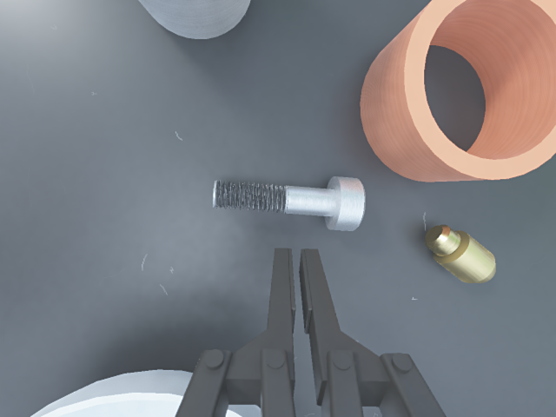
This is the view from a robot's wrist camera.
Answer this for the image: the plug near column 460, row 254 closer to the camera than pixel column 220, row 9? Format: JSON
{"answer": false}

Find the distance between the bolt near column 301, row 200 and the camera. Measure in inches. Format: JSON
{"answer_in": 5.9}

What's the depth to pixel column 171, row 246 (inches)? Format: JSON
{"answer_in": 6.5}

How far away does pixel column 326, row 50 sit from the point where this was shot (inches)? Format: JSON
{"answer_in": 6.6}

